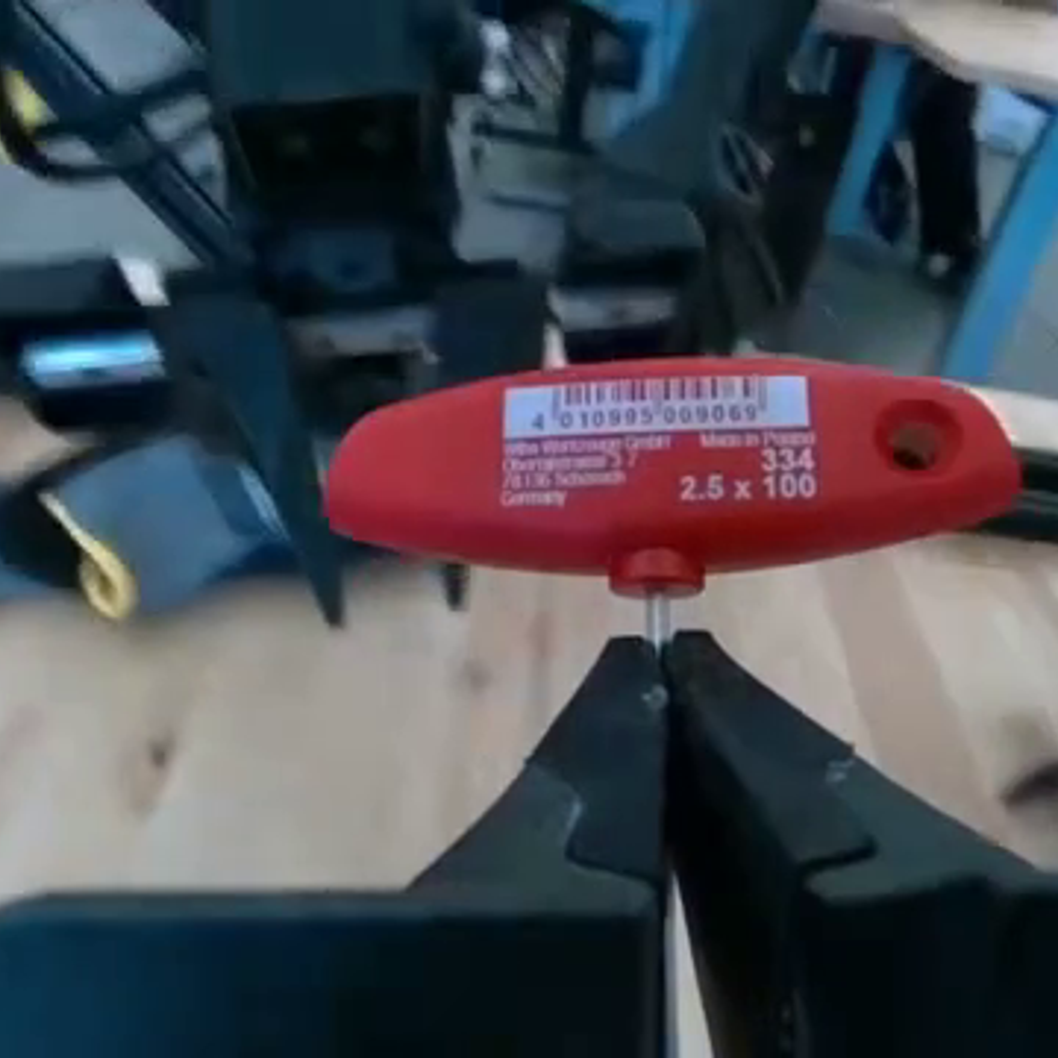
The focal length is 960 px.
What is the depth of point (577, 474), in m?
0.103
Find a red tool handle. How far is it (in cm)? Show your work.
Pixel: (653, 471)
Edges: (330, 476), (1018, 476)
Apparent span = 1018 - 330 = 688 px
True span: about 7.6 cm
Distance = focal length * true span / apparent span = 960 * 7.6 / 688 = 10.6 cm
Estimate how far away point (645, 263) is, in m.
0.254
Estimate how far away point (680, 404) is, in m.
0.103
